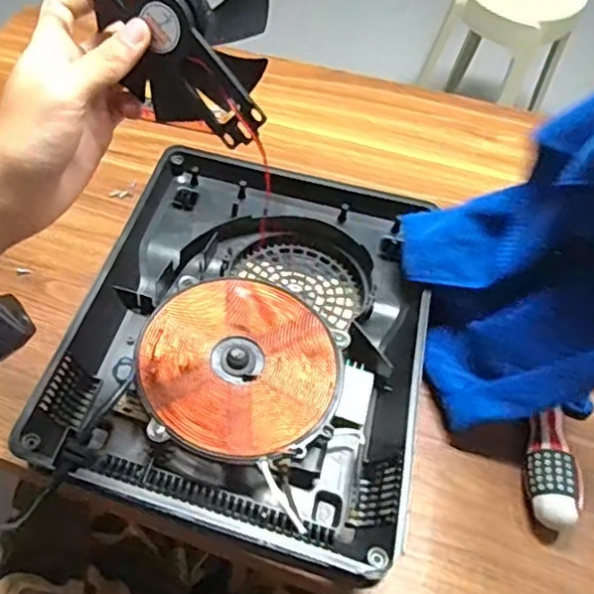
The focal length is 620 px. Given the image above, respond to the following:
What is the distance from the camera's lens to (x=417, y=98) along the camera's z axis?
2.547ft

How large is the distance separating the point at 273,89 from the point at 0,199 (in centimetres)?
49.8

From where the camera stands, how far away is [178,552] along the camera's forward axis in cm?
61.7

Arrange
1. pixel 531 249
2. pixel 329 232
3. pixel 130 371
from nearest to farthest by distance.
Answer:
pixel 130 371
pixel 531 249
pixel 329 232

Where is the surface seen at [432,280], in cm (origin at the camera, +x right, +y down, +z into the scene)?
(10.8, -1.5, 53.8)

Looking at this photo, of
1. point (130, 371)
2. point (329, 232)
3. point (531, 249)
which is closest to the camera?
point (130, 371)

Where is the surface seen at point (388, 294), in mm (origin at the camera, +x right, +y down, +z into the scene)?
(79, -4, 579)

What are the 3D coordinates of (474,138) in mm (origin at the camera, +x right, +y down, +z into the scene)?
(198, -183, 747)

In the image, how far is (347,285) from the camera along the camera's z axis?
59.0 centimetres

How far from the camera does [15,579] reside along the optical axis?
1.821ft

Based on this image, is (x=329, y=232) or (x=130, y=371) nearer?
(x=130, y=371)

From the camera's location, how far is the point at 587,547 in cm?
50.0

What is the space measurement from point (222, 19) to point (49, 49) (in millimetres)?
90

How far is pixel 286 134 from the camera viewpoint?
718mm

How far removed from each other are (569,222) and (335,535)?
0.915ft

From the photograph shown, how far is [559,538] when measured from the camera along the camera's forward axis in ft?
1.647

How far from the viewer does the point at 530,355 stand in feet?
1.649

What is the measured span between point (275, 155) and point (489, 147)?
24.1cm

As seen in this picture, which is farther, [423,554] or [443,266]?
[443,266]

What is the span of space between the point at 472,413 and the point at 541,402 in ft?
0.165

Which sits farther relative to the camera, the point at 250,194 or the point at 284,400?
the point at 250,194

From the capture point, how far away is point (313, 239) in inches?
23.96

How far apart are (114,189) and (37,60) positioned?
14.31 inches
